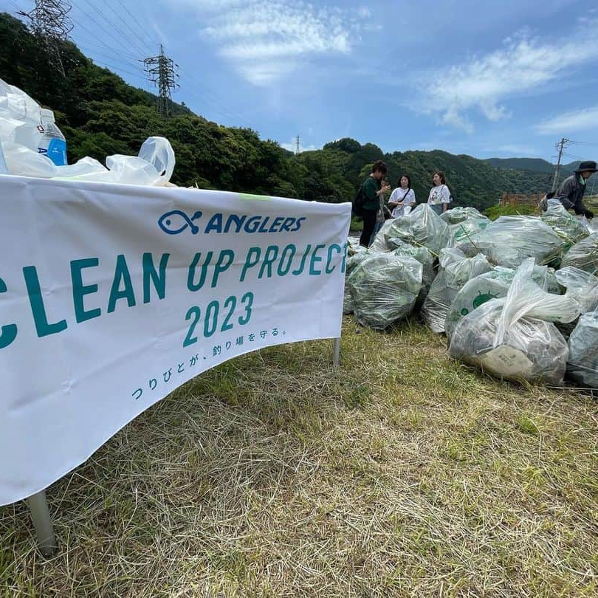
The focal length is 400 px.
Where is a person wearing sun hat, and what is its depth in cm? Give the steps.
Location: (577, 189)
Endpoints: (571, 209), (586, 160)
Size in the image = √((586 − 571)² + (209 − 160)²) = 51 px
Real size ≈ 61.5 cm
Distance from the camera = focal length × real size / size in the image = 400 × 61.5 / 51 = 482.4 cm
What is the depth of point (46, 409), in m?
1.261
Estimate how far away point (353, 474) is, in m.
1.779
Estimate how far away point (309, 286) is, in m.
2.365
